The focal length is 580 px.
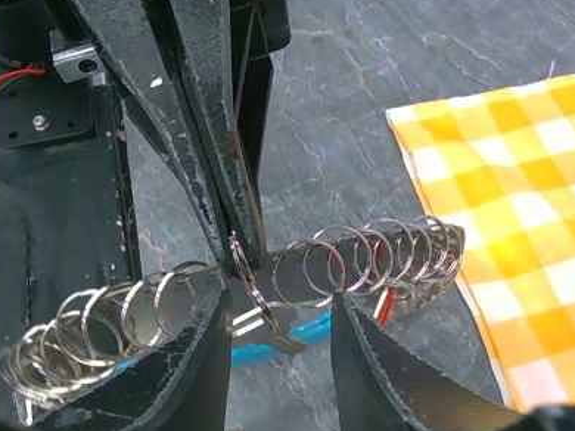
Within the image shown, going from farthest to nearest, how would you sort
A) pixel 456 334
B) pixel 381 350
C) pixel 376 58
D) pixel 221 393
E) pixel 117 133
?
pixel 376 58, pixel 117 133, pixel 456 334, pixel 221 393, pixel 381 350

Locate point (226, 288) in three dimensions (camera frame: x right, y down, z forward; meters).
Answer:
(-0.017, 0.020, 0.161)

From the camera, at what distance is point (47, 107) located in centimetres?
41.2

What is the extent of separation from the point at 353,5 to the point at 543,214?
0.767 feet

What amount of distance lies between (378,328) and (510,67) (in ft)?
1.25

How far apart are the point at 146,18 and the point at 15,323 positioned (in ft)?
0.85

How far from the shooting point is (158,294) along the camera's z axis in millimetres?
159

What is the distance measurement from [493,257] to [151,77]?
0.887 ft

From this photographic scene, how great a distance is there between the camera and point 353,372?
4.06 inches

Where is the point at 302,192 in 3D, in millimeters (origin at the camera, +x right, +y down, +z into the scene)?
(10, -15, 383)

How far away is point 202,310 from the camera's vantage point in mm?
133

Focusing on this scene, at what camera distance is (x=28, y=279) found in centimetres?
35.0

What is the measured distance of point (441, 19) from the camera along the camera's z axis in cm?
46.8

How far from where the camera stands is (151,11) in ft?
0.46

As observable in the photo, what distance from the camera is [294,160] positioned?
39.7cm

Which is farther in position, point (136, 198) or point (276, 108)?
point (276, 108)

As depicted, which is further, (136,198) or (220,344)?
(136,198)

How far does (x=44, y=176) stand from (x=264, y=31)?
0.26 m

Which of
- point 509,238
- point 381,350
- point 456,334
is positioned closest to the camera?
point 381,350

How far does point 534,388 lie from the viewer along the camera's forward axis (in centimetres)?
30.8

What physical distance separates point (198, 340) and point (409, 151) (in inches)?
11.90

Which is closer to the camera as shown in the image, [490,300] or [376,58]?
[490,300]

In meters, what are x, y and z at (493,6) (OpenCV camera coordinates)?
(0.170, -0.172, 0.476)
